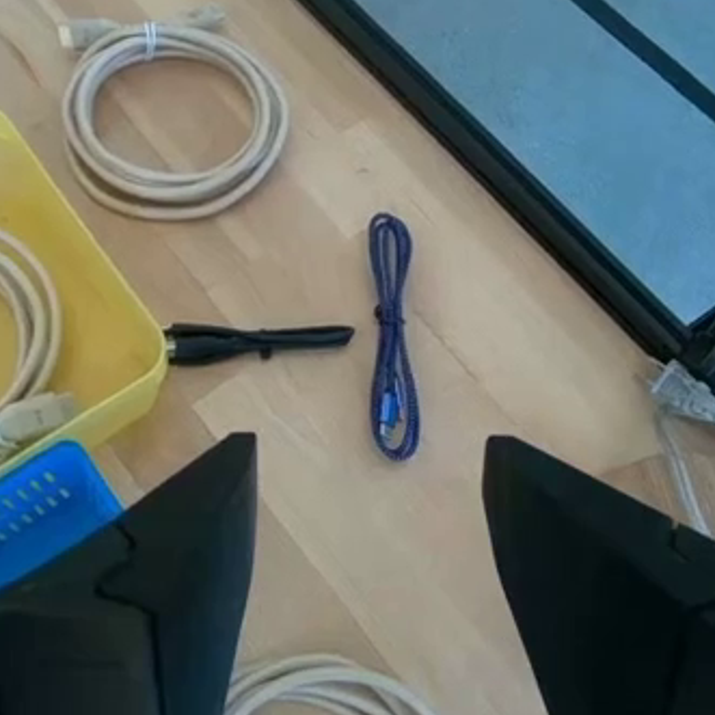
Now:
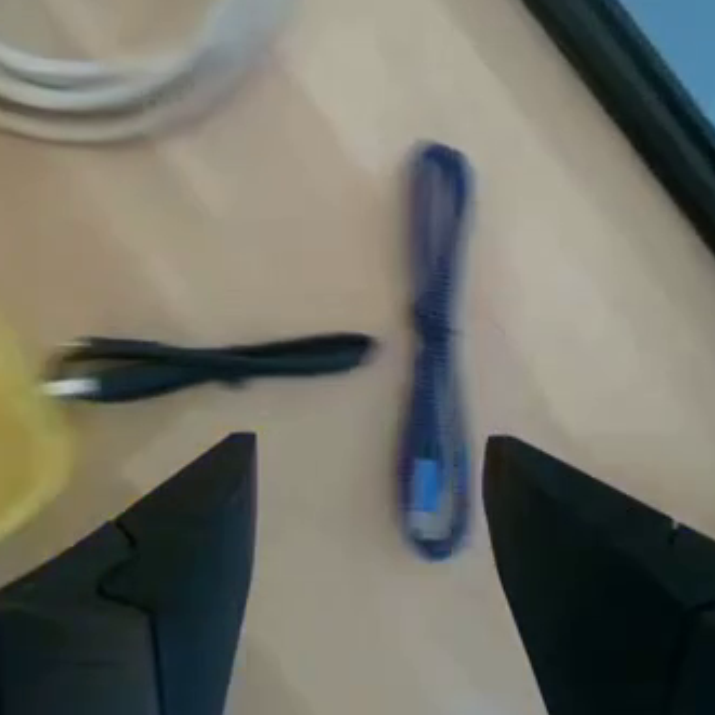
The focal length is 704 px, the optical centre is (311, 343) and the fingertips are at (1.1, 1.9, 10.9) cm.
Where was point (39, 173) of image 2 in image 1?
[147, 238]
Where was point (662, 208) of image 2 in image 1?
[539, 257]
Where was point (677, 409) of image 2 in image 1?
[559, 375]
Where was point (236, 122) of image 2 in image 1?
[264, 208]
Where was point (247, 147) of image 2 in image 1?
[270, 221]
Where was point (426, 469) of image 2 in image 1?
[388, 402]
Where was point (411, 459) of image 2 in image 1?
[378, 396]
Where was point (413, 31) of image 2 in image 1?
[370, 158]
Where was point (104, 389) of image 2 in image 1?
[187, 354]
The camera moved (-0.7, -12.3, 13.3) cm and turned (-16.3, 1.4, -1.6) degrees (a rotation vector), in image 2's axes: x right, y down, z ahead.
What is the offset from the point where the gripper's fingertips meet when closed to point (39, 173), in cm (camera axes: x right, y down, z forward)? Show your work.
Same point in image 1: (147, 238)
Lens distortion: small
Without the rotation = (147, 238) rotated by (16.3, -1.4, 1.6) degrees = (119, 11)
Shift in y = 11 − 173 = -162 px
Pixels from centre = 11 − 343 = -332 px
Depth = (focal length × move down − pixels from centre × move ahead) ÷ shift = (704 × (-12.3) − (-332) × 13.3) ÷ (-162) = (-8659.2 − (-4415.6)) ÷ (-162) = -4243.6 ÷ (-162) = 26.2 cm
Right of the camera = (x − centre x) × depth ÷ focal length = (39 − 311) × 26.2 ÷ 704 = -10.1 cm
Down from the camera = (y − centre y) × depth ÷ focal length = (173 − 343) × 26.2 ÷ 704 = -6.3 cm
From the fingertips = (right, down, depth) − fingertips = (-10.1, -6.3, 26.2) − (1.1, 1.9, 10.9) = (-11.2, -8.2, 15.3) cm
If I closed now, would that point be between the fingertips? no
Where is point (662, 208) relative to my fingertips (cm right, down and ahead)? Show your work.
Same point in image 1: (539, 257)
Lens distortion: small
Without the rotation = (539, 257) rotated by (16.3, -1.4, 1.6) degrees = (543, 49)
Shift in y = 49 − 208 = -159 px
Pixels from centre = 49 − 343 = -294 px
Depth = (focal length × move down − pixels from centre × move ahead) ÷ shift = (704 × (-12.3) − (-294) × 13.3) ÷ (-159) = (-8659.2 − (-3910.2)) ÷ (-159) = -4749 ÷ (-159) = 29.9 cm
Right of the camera = (x − centre x) × depth ÷ focal length = (662 − 311) × 29.9 ÷ 704 = 14.9 cm
Down from the camera = (y − centre y) × depth ÷ focal length = (208 − 343) × 29.9 ÷ 704 = -5.7 cm
From the fingertips = (right, down, depth) − fingertips = (14.9, -5.7, 29.9) − (1.1, 1.9, 10.9) = (13.8, -7.6, 19.0) cm
If I closed now, would that point be between the fingertips? no
